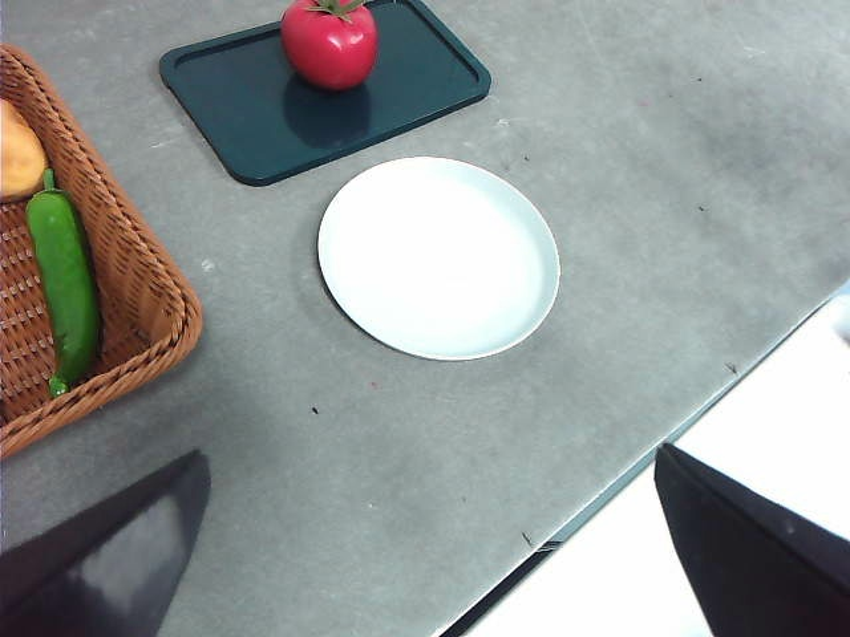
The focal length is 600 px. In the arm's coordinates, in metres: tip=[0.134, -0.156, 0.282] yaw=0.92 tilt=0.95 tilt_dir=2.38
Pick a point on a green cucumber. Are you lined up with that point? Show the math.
Green cucumber: at (64, 285)
Where the gripper would land if it went straight down: (366, 627)
Gap right in the image ≈ -0.198 m
Gap up in the image ≈ 0.179 m
Image right, in the arm's axes = (cos(yaw), sin(yaw)) = (cos(0.92), sin(0.92)) = (0.606, 0.796)
Image up, in the arm's axes = (-sin(yaw), cos(yaw)) = (-0.796, 0.606)
Move = gap right × image right + gap up × image up = -0.198 × (0.606, 0.796) + 0.179 × (-0.796, 0.606) = (-0.262, -0.049) m
New position = tip + move = (0.134, -0.156) + (-0.262, -0.049) = (-0.128, -0.205) m
Distance to move = √((-0.262)² + (-0.049)²) = 0.267 m
Lined up (within 0.02 m)? 0.267 ≥ 0.02, so no
